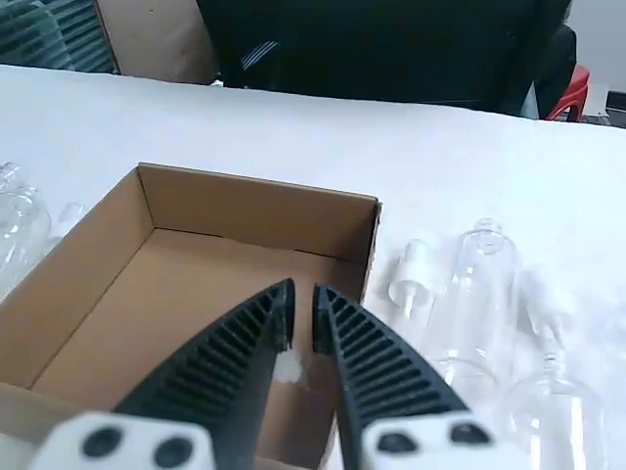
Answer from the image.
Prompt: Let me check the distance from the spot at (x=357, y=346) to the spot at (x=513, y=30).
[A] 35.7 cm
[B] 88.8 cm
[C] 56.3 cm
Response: C

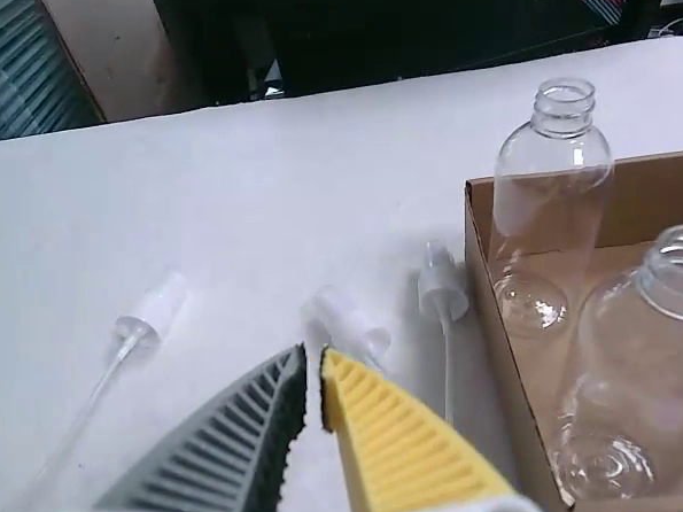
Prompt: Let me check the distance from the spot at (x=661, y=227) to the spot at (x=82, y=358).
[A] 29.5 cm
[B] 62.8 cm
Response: A

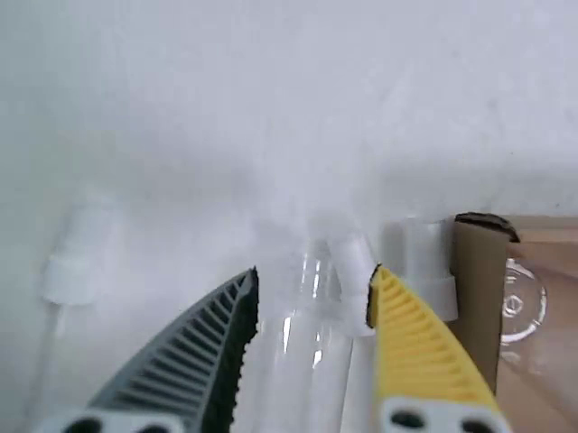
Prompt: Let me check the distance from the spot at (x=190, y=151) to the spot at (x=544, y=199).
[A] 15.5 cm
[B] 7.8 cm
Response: A

